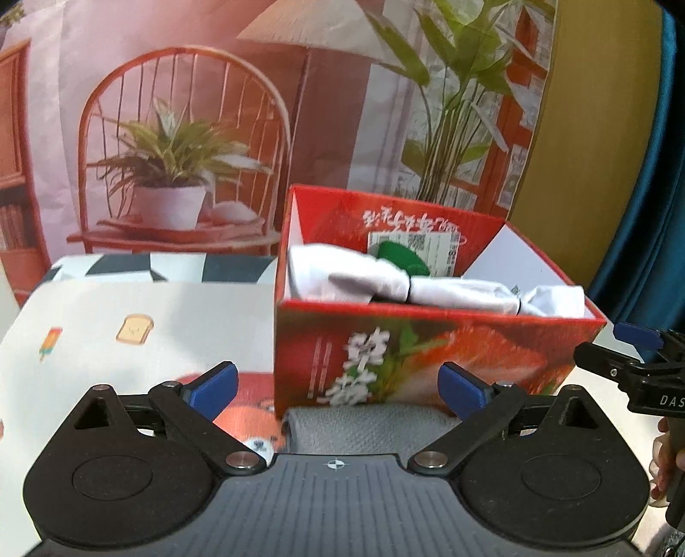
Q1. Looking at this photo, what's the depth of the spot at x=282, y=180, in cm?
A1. 54.2

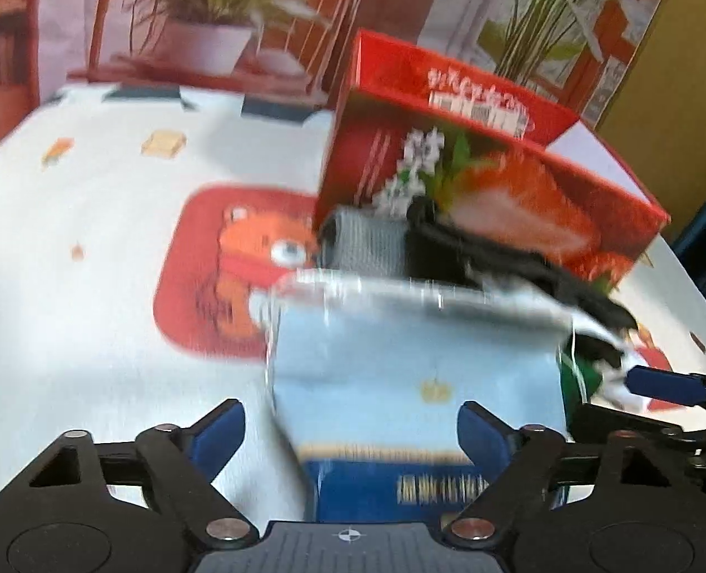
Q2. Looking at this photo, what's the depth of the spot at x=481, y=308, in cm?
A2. 22.2

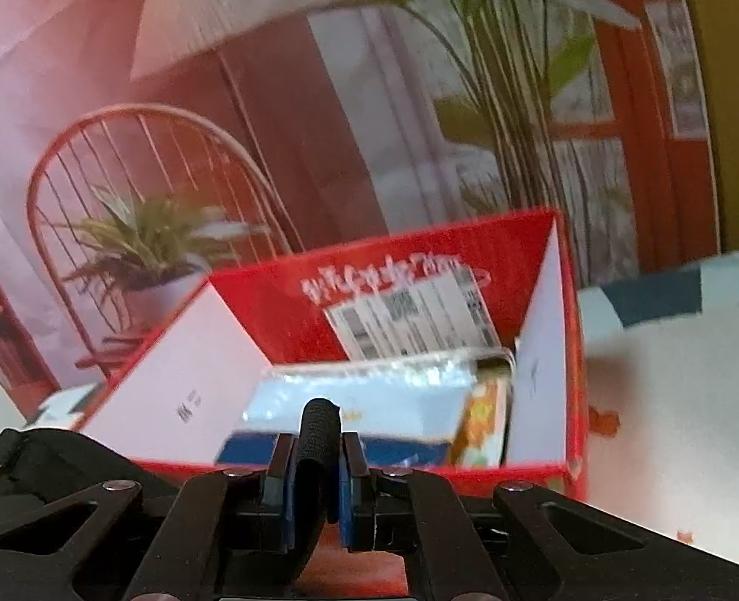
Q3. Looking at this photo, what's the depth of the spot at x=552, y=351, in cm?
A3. 26.7

